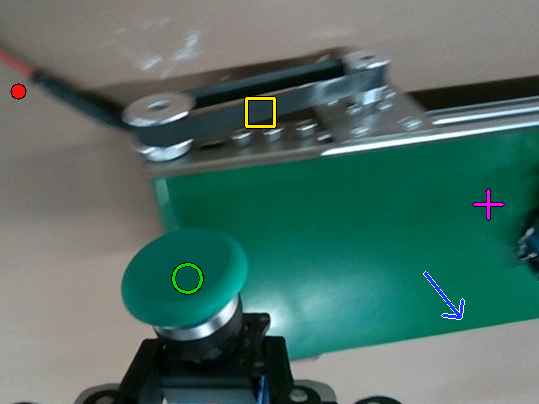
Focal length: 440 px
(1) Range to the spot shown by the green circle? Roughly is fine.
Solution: Estimated at 0.13 metres.
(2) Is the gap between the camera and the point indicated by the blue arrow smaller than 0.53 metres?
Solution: Yes.
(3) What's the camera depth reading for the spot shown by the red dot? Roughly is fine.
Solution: Somewhere near 0.22 metres.
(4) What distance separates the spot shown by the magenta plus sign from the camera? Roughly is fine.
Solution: It's 0.23 metres away.
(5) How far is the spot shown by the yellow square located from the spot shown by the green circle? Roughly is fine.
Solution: It comes to 0.09 metres.
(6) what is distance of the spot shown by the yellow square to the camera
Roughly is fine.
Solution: Depth: 0.19 metres.
